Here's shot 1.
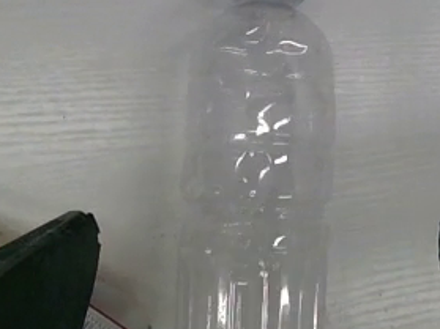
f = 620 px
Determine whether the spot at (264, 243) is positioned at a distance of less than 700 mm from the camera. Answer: Yes
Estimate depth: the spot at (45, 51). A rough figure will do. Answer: 288 mm
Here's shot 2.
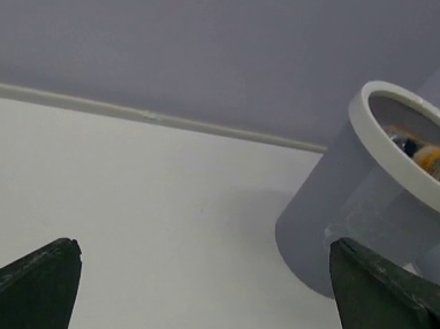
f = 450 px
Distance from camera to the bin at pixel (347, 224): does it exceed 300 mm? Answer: Yes
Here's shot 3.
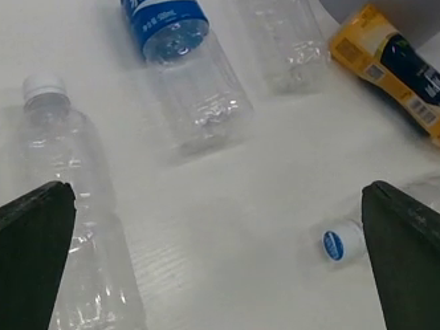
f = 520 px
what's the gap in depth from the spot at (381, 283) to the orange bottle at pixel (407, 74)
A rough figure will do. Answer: 396 mm
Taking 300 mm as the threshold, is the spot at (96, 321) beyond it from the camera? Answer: Yes
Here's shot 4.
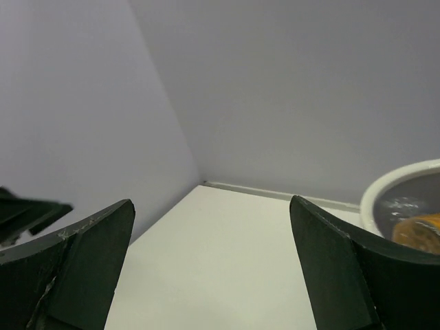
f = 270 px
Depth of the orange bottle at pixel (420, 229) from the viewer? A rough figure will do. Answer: 336 mm
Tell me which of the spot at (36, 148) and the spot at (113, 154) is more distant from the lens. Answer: The spot at (113, 154)
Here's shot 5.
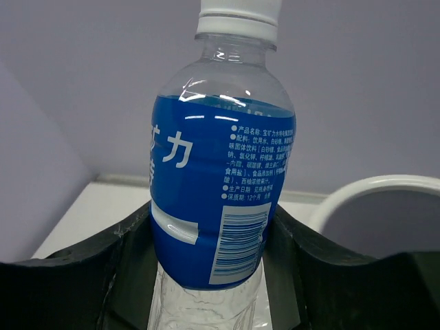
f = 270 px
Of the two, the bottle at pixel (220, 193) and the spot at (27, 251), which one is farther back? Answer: The spot at (27, 251)
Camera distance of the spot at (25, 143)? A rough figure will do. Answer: 754 mm
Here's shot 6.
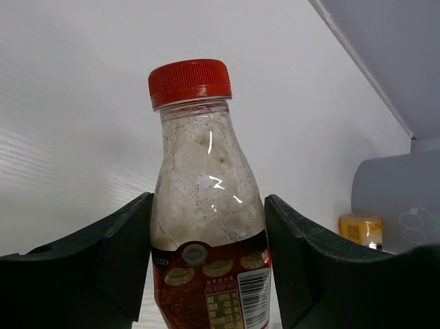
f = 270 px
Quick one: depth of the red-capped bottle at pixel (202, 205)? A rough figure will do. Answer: 120 mm
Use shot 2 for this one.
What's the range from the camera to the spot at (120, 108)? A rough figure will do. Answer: 807 mm
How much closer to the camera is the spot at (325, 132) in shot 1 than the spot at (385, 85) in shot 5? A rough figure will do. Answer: 166 mm
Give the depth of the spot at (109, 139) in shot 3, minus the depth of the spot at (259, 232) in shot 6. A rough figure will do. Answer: 299 mm
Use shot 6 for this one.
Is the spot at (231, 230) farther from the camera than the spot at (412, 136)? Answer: No
